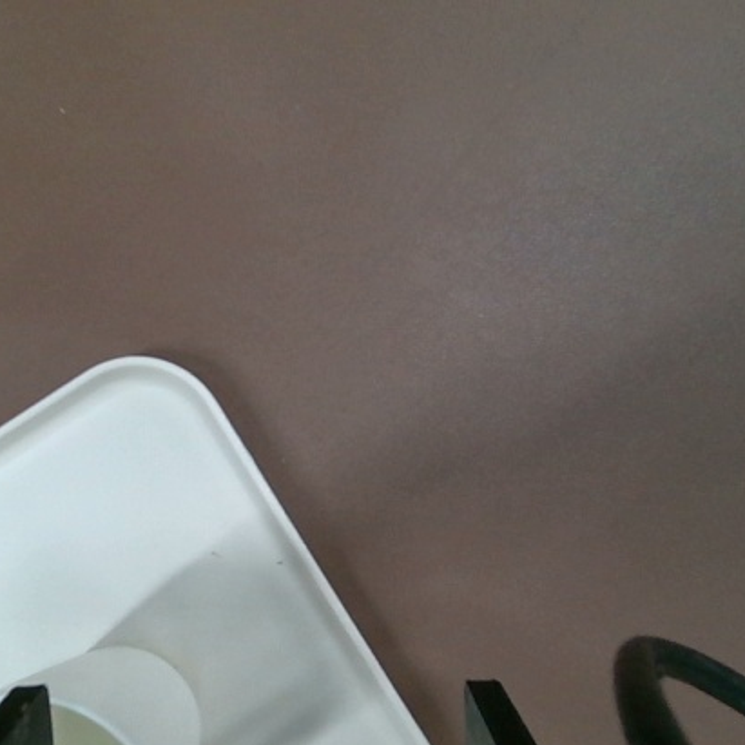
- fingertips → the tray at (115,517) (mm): 111
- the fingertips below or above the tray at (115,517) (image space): below
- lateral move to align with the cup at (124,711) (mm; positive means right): -38
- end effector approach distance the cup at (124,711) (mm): 24
